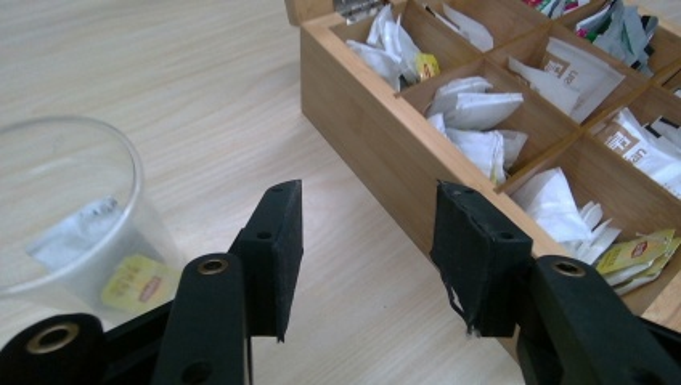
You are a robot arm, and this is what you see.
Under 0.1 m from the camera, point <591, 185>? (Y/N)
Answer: N
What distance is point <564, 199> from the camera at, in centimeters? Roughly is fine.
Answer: ~17 cm
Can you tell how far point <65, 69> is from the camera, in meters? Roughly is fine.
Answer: ~0.28 m
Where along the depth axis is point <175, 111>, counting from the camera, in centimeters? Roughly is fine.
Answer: ~27 cm
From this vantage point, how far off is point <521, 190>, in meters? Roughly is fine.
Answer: ~0.18 m
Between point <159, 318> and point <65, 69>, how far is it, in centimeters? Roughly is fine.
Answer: ~32 cm
